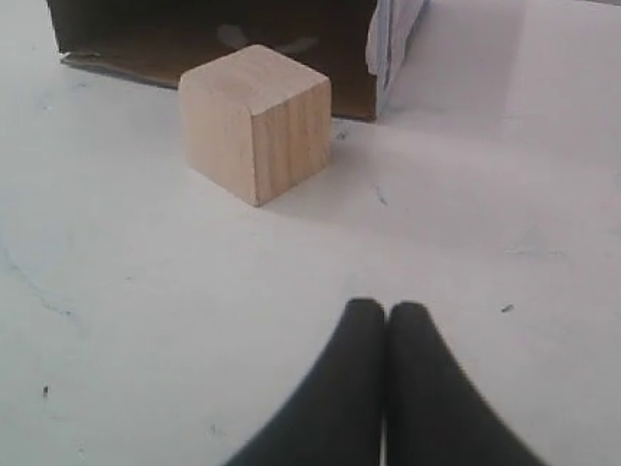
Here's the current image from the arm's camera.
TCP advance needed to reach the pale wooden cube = 255 millimetres
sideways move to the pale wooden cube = Left: 65 millimetres
